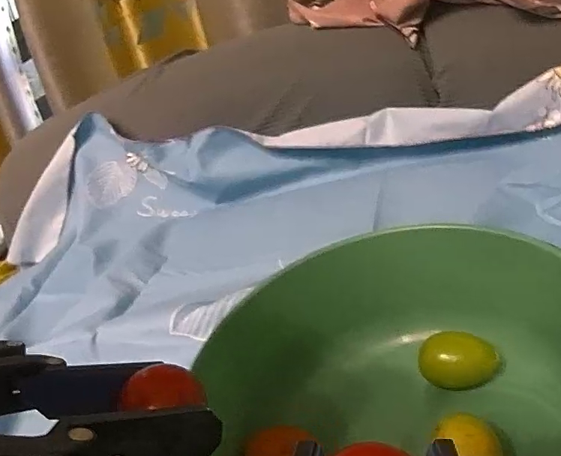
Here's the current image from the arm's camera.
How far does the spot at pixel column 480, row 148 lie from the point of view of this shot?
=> 0.506 m from the camera.
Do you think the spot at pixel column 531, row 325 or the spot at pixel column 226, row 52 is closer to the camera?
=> It looks like the spot at pixel column 531, row 325 is nearer.
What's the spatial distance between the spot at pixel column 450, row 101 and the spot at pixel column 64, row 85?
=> Close to 0.917 m.
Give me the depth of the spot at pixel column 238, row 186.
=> Close to 0.608 m.
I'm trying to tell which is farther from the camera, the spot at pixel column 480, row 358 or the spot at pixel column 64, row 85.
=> The spot at pixel column 64, row 85 is farther.
